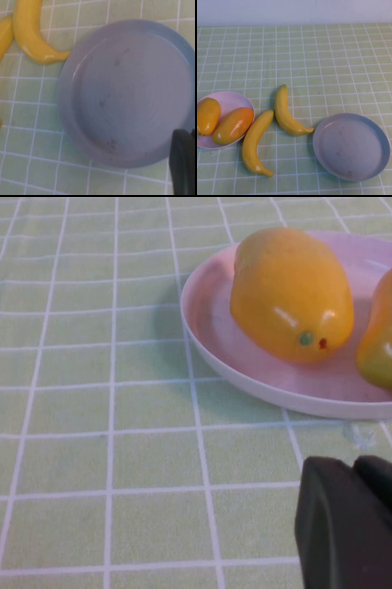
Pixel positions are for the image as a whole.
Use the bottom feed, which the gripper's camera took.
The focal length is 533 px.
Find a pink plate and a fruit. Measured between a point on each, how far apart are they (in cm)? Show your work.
Pink plate: at (212, 332), depth ≈ 35.5 cm
Fruit: at (292, 292), depth ≈ 28.9 cm
Offset in the image plane ≈ 3.6 cm
Depth offset = 35.5 − 28.9 = 6.6 cm
Total distance = √(offset in the image plane² + depth offset²) = √(3.6² + 6.6²) = 7.5 cm
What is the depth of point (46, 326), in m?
0.377
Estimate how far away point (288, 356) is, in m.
0.299
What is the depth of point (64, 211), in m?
0.517
